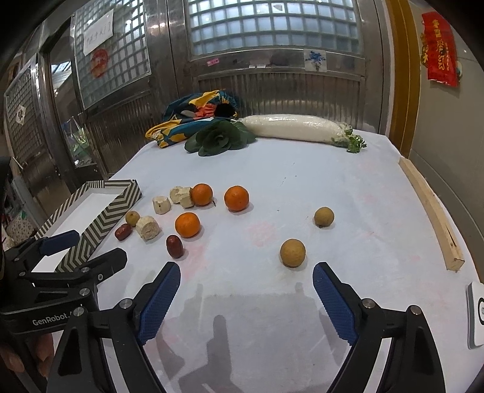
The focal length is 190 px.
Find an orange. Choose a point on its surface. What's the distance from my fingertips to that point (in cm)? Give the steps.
Where the fingertips would meet: pixel (245, 266), depth ≈ 12.9 cm
Orange: pixel (187, 224), depth ≈ 21.7 cm
Ahead = object depth - fingertip depth = 21.7 - 12.9 = 8.8 cm
Right of the fingertips ≈ -6.9 cm
Down from the fingertips ≈ -2.5 cm
Total distance = √(ahead² + right² + down²) = √(8.8² + (-6.9)² + (-2.5)²) = 11.5 cm
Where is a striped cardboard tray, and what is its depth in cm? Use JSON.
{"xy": [94, 234], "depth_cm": 22.0}
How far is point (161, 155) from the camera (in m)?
0.481
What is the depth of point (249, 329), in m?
0.138
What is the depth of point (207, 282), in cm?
17.9
